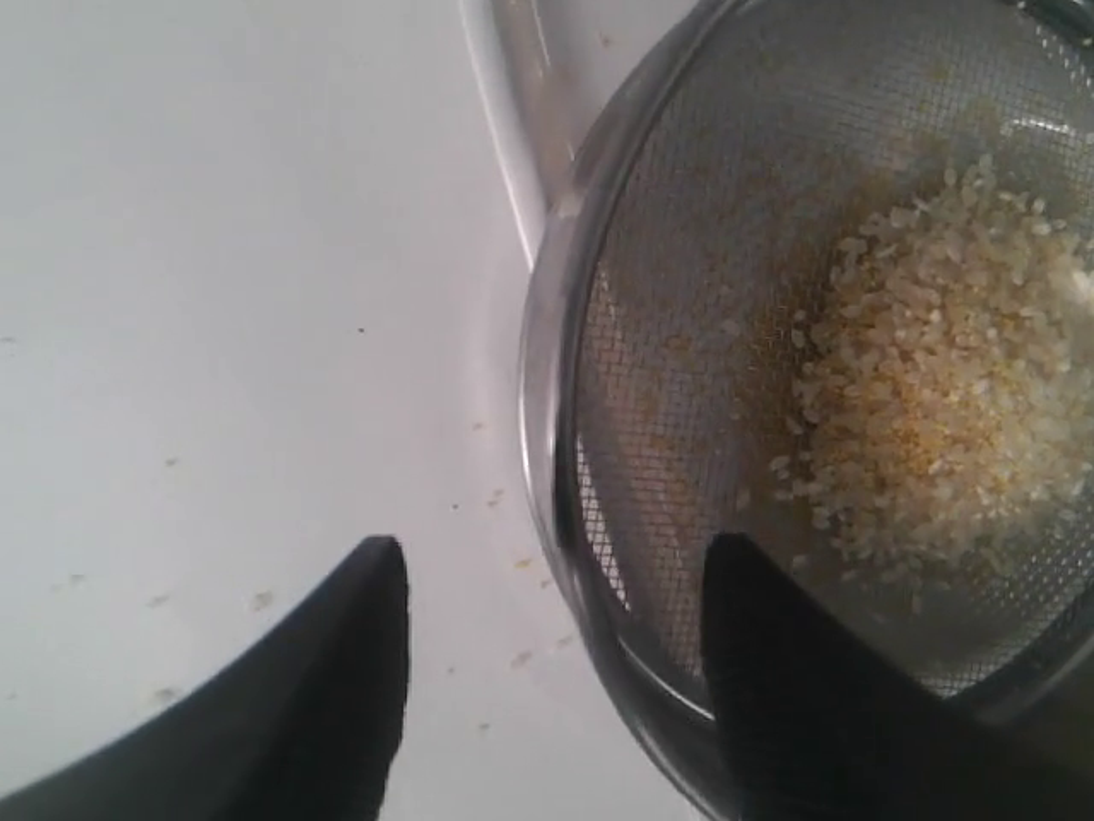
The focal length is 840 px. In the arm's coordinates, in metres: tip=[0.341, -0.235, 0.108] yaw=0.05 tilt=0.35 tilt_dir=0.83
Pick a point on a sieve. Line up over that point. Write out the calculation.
Sieve: at (546, 342)
Where the gripper would land: (460, 465)
Offset right in the picture: about 0.019 m
Offset up in the picture: about 0.029 m
Picture right, in the arm's axes = (cos(yaw), sin(yaw)) = (cos(0.05), sin(0.05)) = (0.999, 0.050)
Picture up, in the arm's axes = (-sin(yaw), cos(yaw)) = (-0.050, 0.999)
Move = offset right * picture right + offset up * picture up = 0.019 * (0.999, 0.050) + 0.029 * (-0.050, 0.999) = (0.018, 0.030) m
Target = tip + move = (0.341, -0.235) + (0.018, 0.030) = (0.359, -0.205) m
Length of the move = sqrt(0.018^2 + 0.030^2) = 0.035 m
Lined up before moving (within 0.02 m)? 0.035 >= 0.02, so no
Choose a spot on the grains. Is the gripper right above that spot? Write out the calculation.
Grains: at (941, 411)
Where the gripper would land: (460, 465)
Offset right in the picture: about 0.111 m
Offset up in the picture: about 0.013 m
Picture right, in the arm's axes = (cos(yaw), sin(yaw)) = (cos(0.05), sin(0.05)) = (0.999, 0.050)
Picture up, in the arm's axes = (-sin(yaw), cos(yaw)) = (-0.050, 0.999)
Move = offset right * picture right + offset up * picture up = 0.111 * (0.999, 0.050) + 0.013 * (-0.050, 0.999) = (0.110, 0.019) m
Target = tip + move = (0.341, -0.235) + (0.110, 0.019) = (0.451, -0.216) m
Length of the move = sqrt(0.110^2 + 0.019^2) = 0.112 m
Lined up (within 0.02 m)? 0.112 >= 0.02, so no
